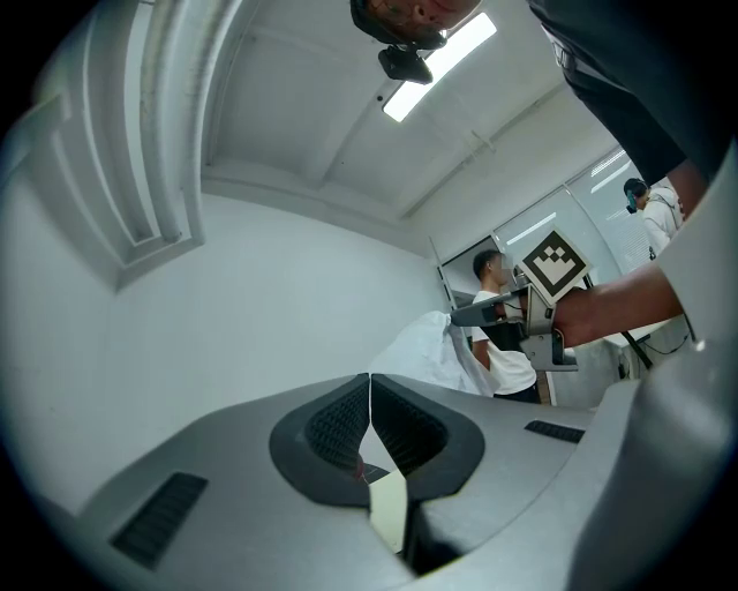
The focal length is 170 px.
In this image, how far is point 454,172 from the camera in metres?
2.373

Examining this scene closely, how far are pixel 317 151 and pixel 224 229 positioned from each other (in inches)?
55.69

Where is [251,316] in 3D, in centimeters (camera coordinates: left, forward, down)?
(73.2, 95.0, 14.7)

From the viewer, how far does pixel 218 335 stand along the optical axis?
0.791 meters

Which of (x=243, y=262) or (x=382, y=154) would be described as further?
(x=382, y=154)

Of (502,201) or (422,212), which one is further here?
(422,212)

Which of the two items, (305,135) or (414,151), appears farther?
(414,151)

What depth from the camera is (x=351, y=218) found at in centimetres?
217.4

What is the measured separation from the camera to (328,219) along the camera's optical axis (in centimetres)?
192.1

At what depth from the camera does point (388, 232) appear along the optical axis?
255.5 cm

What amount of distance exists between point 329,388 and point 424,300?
220.3 cm

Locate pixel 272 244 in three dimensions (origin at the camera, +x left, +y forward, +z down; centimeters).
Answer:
(76.2, 122.5, -38.2)

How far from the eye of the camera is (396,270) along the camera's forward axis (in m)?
2.041

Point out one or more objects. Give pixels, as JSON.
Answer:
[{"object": "sheet", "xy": [429, 352]}]

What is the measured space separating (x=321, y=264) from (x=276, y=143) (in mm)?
1574

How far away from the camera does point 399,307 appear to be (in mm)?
1814

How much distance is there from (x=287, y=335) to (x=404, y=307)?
3.992 feet

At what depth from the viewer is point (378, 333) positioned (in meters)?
1.511
